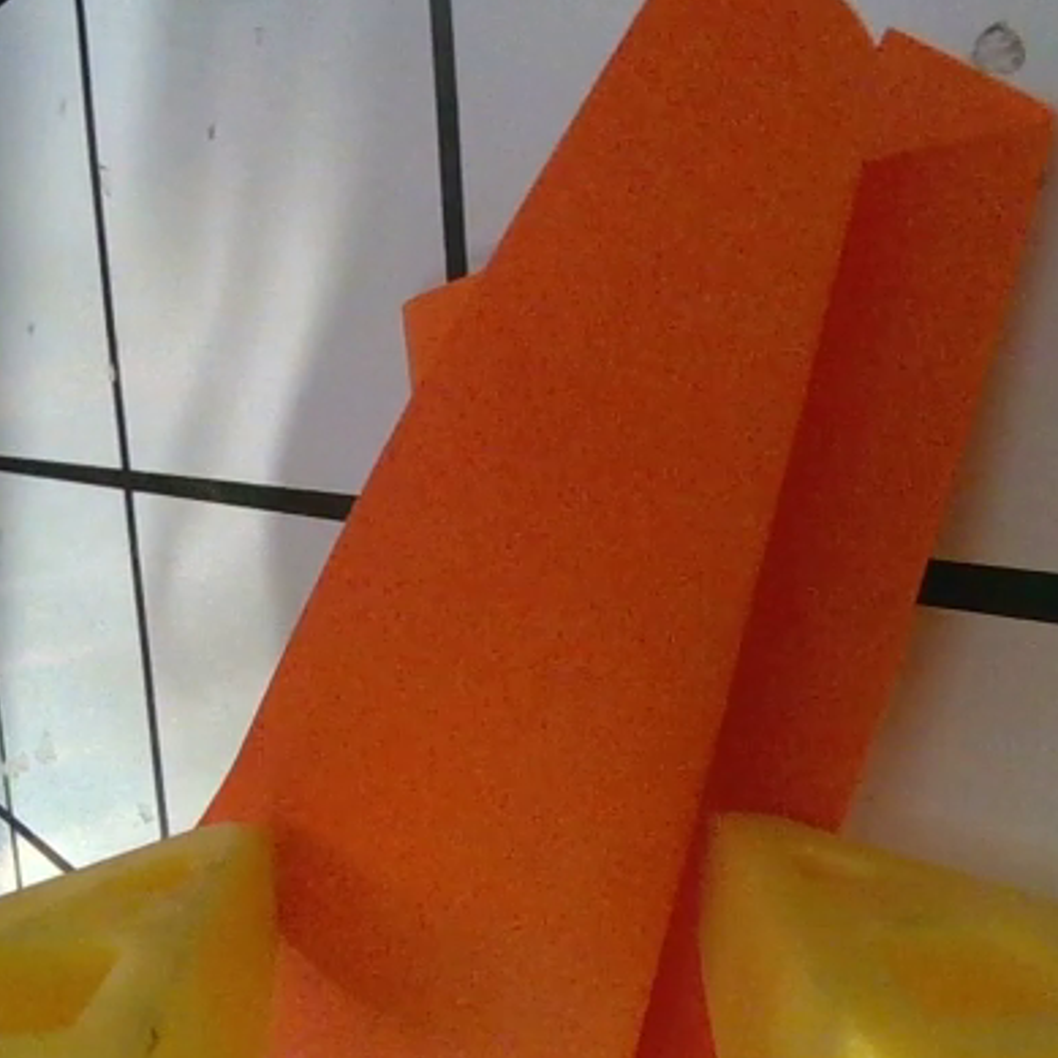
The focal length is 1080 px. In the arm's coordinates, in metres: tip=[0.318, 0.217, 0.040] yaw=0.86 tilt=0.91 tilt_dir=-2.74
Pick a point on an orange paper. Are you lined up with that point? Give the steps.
Orange paper: at (480, 746)
Going straight down, the gripper lands at: (482, 875)
Offset right in the image ≈ 0.004 m
Offset up in the image ≈ 0.014 m
Image right, in the arm's axes = (cos(yaw), sin(yaw)) = (cos(0.86), sin(0.86)) = (0.652, 0.758)
Image up, in the arm's axes = (-sin(yaw), cos(yaw)) = (-0.758, 0.652)
Move = offset right × image right + offset up × image up = 0.004 × (0.652, 0.758) + 0.014 × (-0.758, 0.652) = (-0.008, 0.012) m
Goal = tip + move = (0.318, 0.217) + (-0.008, 0.012) = (0.310, 0.229) m
Length of the move = √((-0.008)² + 0.012²) = 0.014 m
Lined up (within 0.02 m)? 0.014 < 0.02, so yes
